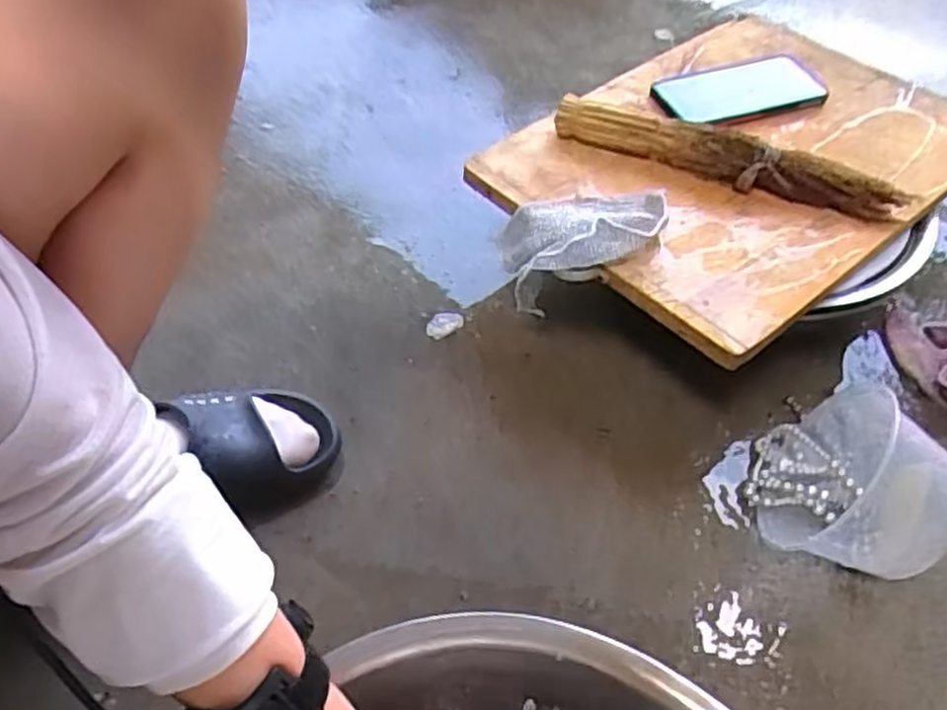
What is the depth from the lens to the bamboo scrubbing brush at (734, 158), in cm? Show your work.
Edge pixels: (557, 106), (897, 208)
Physical size across the view ≈ 33.0 cm
Size in the image = √((897 − 557)² + (208 − 106)²) = 355 px
Focal length ≈ 740 px
Depth = focal length × physical size / size in the image = 740 × 33.0 / 355 = 68.8 cm
